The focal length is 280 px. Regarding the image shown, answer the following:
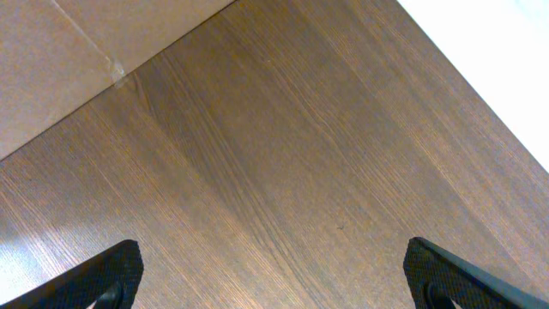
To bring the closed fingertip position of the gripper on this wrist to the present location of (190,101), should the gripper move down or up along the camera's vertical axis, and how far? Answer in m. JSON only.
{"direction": "up", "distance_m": 0.109}

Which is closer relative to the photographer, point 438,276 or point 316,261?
point 438,276

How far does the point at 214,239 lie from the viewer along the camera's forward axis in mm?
369

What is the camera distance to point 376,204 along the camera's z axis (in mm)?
407

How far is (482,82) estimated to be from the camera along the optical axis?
44.6cm

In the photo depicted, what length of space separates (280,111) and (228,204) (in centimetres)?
15.2

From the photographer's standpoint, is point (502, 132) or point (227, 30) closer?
point (227, 30)

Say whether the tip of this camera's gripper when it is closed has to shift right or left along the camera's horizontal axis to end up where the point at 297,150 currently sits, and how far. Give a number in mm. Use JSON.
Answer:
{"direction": "right", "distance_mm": 32}

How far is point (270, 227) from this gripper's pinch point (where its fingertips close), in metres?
0.293

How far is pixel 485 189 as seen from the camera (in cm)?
43.5

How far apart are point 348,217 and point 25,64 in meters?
0.478

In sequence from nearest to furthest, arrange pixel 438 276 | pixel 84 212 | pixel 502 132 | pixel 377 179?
pixel 438 276 → pixel 84 212 → pixel 377 179 → pixel 502 132

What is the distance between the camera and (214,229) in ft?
1.217

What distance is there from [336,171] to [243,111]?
0.526ft

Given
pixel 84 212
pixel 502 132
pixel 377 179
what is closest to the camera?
pixel 84 212

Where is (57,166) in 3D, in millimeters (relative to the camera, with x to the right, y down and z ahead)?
(-281, 14, 356)

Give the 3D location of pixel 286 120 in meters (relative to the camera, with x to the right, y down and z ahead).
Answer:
(0.016, -0.050, 0.406)

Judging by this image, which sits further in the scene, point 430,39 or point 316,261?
point 430,39

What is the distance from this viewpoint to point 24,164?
0.351 metres

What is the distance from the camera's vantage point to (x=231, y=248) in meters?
0.370

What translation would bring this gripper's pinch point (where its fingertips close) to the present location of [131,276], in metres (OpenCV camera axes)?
(-0.046, 0.006, -0.006)

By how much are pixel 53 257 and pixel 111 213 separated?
84 mm

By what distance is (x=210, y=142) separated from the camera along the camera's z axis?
0.386 meters

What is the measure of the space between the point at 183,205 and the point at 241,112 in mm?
151

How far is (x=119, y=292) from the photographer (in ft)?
0.273

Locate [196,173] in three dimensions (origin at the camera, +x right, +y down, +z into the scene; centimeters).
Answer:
(-10.8, 2.5, 37.7)

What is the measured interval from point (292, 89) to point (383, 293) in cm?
32.0
